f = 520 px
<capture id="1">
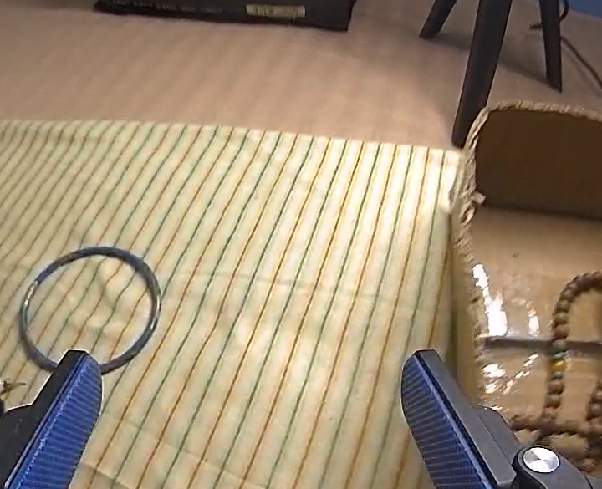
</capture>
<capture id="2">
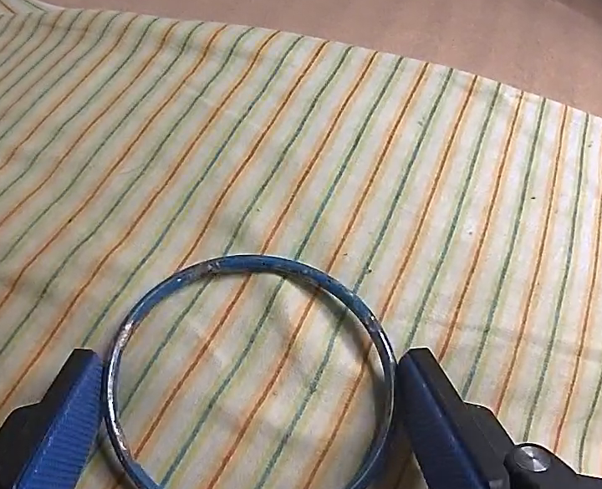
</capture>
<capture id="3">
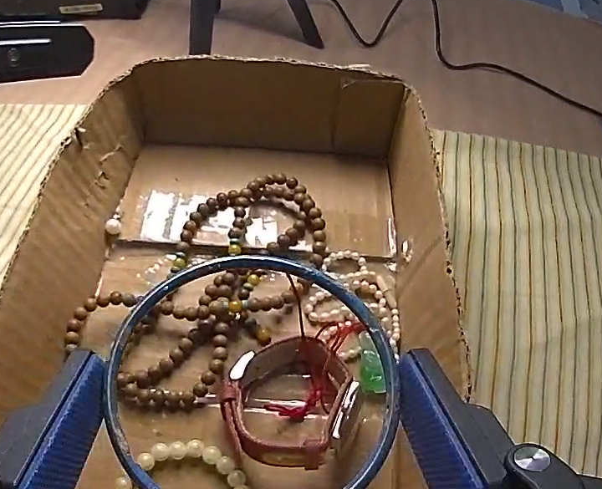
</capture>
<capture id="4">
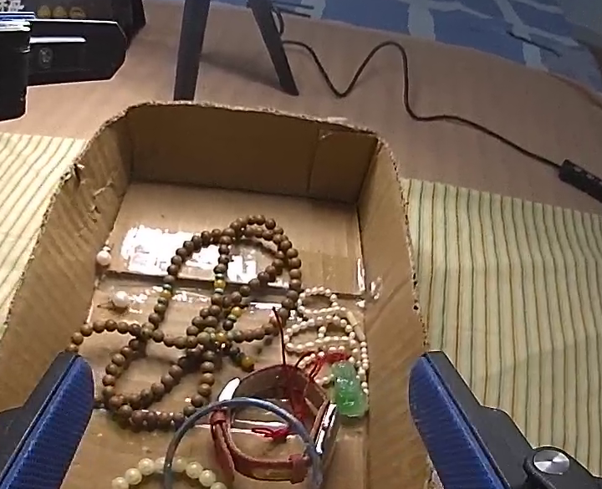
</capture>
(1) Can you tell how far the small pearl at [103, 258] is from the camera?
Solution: around 11.0 in
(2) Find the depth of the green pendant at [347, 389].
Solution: around 9.8 in
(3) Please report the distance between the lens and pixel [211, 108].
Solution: around 11.6 in
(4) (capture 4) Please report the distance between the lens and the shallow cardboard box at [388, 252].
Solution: around 10.6 in
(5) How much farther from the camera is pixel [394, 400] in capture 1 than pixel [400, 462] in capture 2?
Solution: 3.5 in
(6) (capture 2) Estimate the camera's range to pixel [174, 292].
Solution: around 5.1 in
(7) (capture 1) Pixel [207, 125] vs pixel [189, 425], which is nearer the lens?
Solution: pixel [189, 425]
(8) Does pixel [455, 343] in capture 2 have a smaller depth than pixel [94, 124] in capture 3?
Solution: yes
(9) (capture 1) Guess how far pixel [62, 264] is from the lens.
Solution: around 9.3 in
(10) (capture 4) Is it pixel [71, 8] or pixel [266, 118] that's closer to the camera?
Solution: pixel [266, 118]
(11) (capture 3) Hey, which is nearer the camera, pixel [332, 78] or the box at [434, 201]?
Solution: the box at [434, 201]
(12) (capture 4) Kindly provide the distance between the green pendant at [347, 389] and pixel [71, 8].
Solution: around 15.8 in
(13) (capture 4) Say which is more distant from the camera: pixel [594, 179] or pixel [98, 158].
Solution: pixel [594, 179]
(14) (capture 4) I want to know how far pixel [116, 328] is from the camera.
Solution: around 9.8 in
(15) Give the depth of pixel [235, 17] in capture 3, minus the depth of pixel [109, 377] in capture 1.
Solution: 8.9 in
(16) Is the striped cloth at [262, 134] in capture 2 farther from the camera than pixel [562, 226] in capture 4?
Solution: no
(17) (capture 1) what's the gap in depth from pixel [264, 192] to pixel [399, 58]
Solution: around 3.5 in
